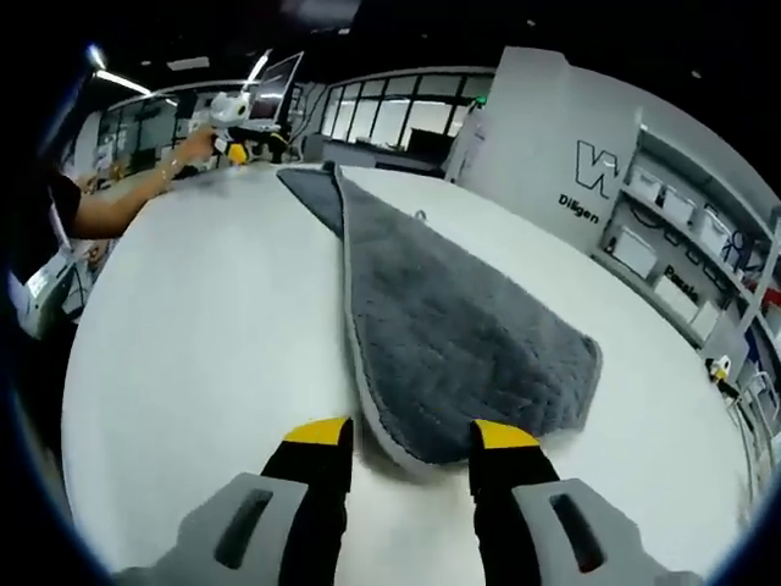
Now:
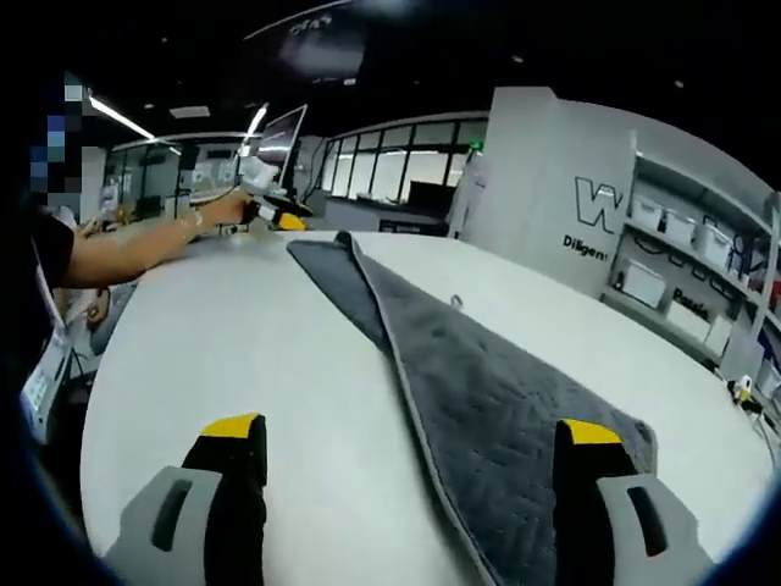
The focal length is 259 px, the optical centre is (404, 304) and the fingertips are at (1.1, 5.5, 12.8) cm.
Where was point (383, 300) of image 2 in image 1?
[348, 207]
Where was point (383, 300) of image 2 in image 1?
[348, 206]
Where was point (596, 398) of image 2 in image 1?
[537, 304]
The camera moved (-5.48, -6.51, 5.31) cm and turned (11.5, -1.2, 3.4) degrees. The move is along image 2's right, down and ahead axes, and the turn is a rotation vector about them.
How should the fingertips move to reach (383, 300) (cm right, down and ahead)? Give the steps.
Match in image 1: (348, 207)
Lens distortion: too large to triangulate
Depth by eye ≈ 35.1 cm
Right of the camera = (x - centre x) · depth / focal length = (383 - 404) · 35.1 / 259 = -2.8 cm
Down from the camera = (y - centre y) · depth / focal length = (300 - 304) · 35.1 / 259 = -0.5 cm
From the fingertips = (right, down, depth) - fingertips = (-2.8, -0.5, 35.1) - (1.1, 5.5, 12.8) = (-3.9, -6.0, 22.3) cm
Between the fingers? no
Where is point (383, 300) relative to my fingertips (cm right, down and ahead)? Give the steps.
Match in image 1: (348, 206)
Lens distortion: too large to triangulate
Depth by eye ≈ 35.4 cm
Right of the camera = (x - centre x) · depth / focal length = (383 - 404) · 35.4 / 259 = -2.9 cm
Down from the camera = (y - centre y) · depth / focal length = (300 - 304) · 35.4 / 259 = -0.5 cm
From the fingertips = (right, down, depth) - fingertips = (-2.9, -0.5, 35.4) - (1.1, 5.5, 12.8) = (-4.0, -6.0, 22.6) cm
Between the fingers? no
